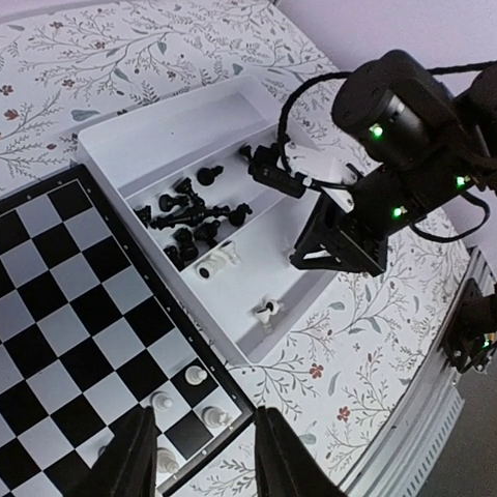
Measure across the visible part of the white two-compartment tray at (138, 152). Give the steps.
True size ≈ 27.2 cm
Edges: (159, 102), (304, 312)
Size in the image = √((304 − 159)² + (312 − 102)²) = 255 px
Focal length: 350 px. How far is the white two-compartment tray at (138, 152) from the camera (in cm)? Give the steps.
Depth = focal length × true size ÷ size in the image = 350 × 27.2 ÷ 255 = 37.3 cm
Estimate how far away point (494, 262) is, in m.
0.590
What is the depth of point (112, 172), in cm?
33.7
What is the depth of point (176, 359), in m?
0.278
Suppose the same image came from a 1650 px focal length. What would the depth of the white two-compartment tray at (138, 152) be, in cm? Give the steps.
Depth = focal length × true size ÷ size in the image = 1650 × 27.2 ÷ 255 = 176.0 cm
